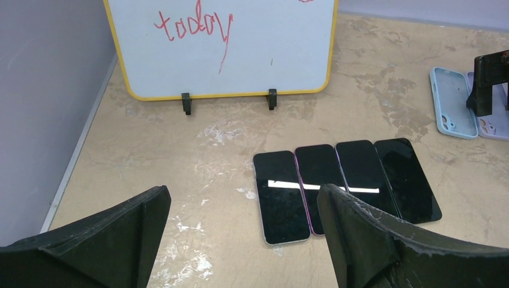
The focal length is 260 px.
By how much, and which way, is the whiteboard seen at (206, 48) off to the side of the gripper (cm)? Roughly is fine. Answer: Left by 8 cm.
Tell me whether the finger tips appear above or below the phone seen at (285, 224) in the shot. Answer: Above.
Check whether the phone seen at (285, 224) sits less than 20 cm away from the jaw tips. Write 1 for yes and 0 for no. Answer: 0
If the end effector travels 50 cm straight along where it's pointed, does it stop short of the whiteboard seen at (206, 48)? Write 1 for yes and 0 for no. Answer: 0
